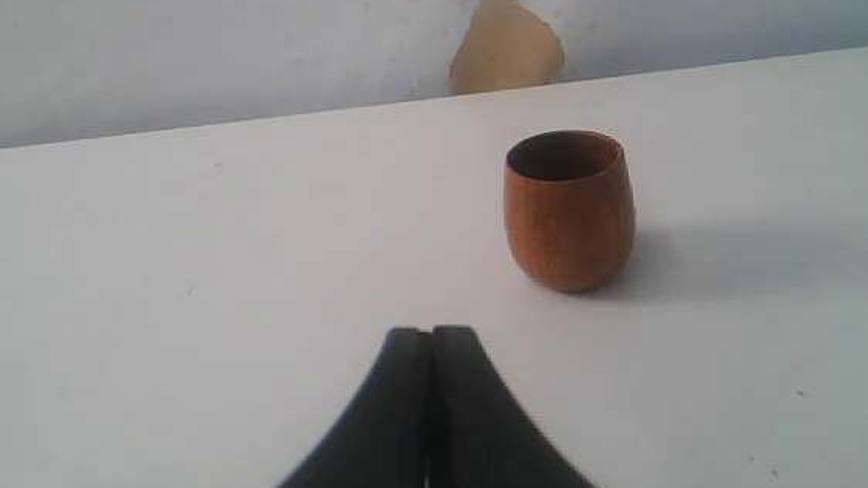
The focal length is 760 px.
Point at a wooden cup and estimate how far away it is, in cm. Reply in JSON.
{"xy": [572, 210], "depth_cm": 40.1}
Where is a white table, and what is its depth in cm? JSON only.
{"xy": [158, 294], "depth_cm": 50.8}
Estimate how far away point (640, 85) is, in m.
0.710
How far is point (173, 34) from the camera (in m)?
0.771
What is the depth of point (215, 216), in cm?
60.1
